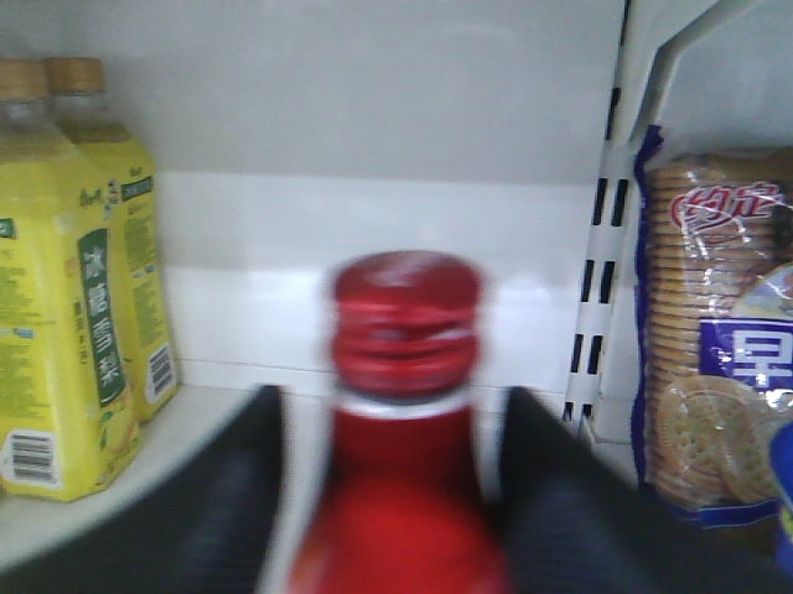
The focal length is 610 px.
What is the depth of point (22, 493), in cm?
31.4
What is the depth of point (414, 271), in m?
0.098
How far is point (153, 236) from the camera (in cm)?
37.8
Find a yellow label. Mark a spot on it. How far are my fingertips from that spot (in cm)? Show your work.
Where the fingertips would meet: at (398, 432), depth ≈ 12.0 cm
Yellow label: at (67, 415), depth ≈ 30.3 cm
Forward = object depth - fingertip depth = 30.3 - 12.0 = 18.3 cm
Right of the fingertips ≈ -16.3 cm
Down from the fingertips ≈ 3.7 cm
Straight-line distance = sqrt(forward^2 + right^2 + down^2) = sqrt(18.3^2 + (-16.3)^2 + 3.7^2) = 24.8 cm
